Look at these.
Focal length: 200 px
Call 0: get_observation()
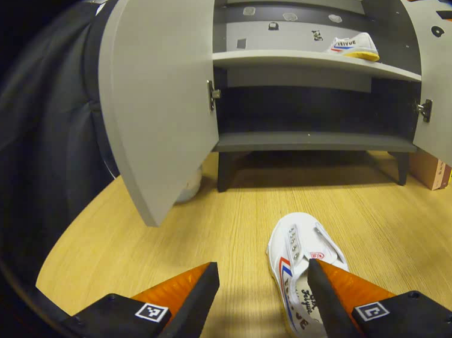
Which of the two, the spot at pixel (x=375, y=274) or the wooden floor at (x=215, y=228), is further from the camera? the wooden floor at (x=215, y=228)
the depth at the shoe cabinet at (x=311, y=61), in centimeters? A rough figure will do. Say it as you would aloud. thirty-four centimetres
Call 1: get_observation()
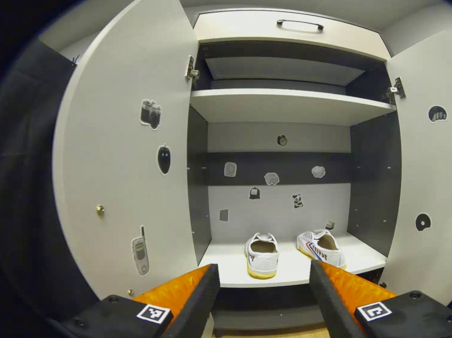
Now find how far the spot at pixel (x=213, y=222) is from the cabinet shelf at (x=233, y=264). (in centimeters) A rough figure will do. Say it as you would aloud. twenty-two centimetres
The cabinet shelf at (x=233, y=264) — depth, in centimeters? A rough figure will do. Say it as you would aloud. forty-six centimetres
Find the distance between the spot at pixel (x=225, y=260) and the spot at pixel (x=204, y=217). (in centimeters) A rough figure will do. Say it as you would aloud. sixteen centimetres
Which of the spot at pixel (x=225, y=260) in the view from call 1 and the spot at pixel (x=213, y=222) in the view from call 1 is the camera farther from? the spot at pixel (x=213, y=222) in the view from call 1
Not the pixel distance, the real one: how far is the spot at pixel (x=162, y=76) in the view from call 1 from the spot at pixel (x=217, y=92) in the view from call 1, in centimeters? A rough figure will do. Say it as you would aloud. eighteen centimetres
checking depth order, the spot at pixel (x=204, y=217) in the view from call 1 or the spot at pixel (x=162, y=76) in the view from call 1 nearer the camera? the spot at pixel (x=162, y=76) in the view from call 1
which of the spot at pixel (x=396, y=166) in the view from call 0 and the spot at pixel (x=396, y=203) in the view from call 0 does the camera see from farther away the spot at pixel (x=396, y=166) in the view from call 0
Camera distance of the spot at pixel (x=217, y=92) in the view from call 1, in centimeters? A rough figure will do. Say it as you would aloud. forty centimetres
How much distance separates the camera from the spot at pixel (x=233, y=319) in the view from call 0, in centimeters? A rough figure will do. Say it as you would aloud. eighteen centimetres
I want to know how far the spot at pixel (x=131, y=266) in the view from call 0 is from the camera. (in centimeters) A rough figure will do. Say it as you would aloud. twenty-eight centimetres
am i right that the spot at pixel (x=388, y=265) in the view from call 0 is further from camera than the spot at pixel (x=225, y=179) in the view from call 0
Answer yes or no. no
